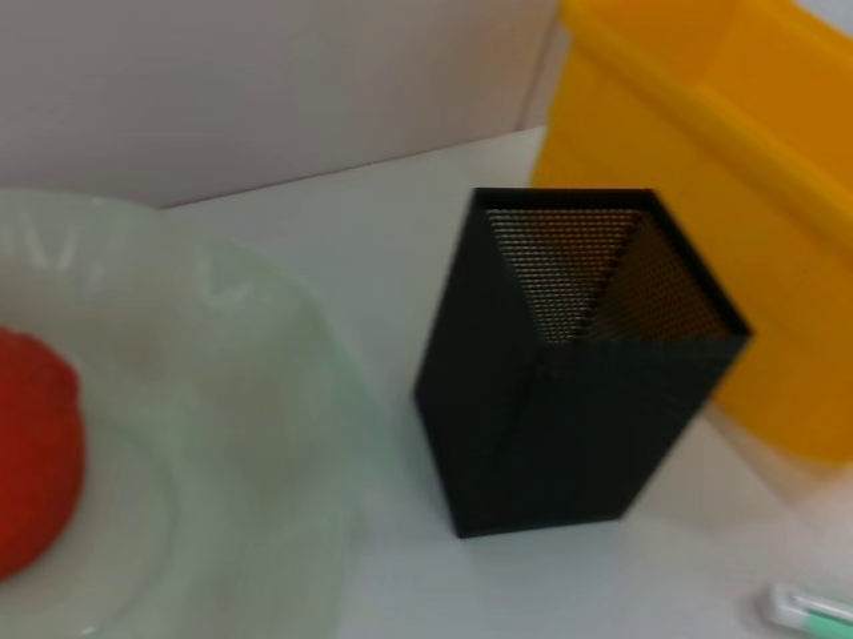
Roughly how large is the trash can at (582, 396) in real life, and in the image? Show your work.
Actual size ≈ 12.7 cm
Endpoints: (582, 191), (582, 521)
Size in the image = 521 − 191 = 330 px
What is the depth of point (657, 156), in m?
0.35
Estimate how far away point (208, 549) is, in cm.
28.1
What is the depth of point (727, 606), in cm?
31.2
